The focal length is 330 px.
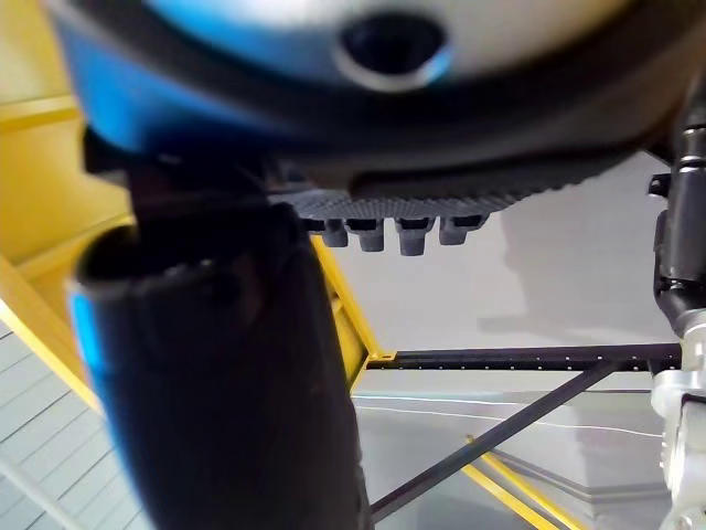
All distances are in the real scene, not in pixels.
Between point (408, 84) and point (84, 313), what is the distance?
0.06 meters

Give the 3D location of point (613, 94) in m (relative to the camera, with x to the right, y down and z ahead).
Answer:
(0.040, -0.028, 0.052)

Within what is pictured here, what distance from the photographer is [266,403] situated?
0.202 ft

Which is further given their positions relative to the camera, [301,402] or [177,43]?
[301,402]

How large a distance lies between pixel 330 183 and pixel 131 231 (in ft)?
0.11

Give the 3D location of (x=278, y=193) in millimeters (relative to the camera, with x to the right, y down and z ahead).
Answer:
(-15, -14, 61)

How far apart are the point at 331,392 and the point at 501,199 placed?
0.06 m

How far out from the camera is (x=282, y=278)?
0.06 m

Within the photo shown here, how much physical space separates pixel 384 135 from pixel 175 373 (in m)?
0.05

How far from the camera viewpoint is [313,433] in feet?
0.22

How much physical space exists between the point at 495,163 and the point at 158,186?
0.06 m

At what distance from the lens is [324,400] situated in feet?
0.23

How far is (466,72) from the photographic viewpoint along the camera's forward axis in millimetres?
48

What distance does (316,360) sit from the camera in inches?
2.68

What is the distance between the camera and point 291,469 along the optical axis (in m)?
0.06

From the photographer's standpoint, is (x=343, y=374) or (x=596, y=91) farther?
(x=343, y=374)

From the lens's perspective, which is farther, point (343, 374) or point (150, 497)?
point (343, 374)

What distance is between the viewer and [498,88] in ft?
0.16

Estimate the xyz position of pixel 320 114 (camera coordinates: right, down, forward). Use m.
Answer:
(-0.006, -0.024, 0.050)

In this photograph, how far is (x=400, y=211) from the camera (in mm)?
77

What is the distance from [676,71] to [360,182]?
0.05 meters
